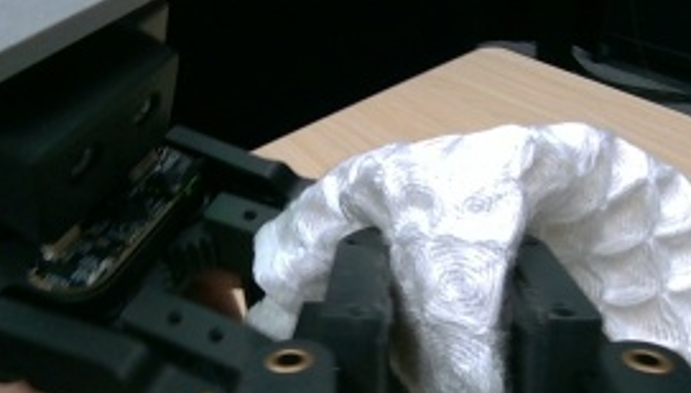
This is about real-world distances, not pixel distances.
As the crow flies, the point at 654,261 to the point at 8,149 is 11.6 cm.
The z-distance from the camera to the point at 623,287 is 9.8 cm.
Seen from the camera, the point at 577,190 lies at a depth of 9.4 cm.
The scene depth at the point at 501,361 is 7.4 cm.
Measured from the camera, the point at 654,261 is 9.5 cm away.
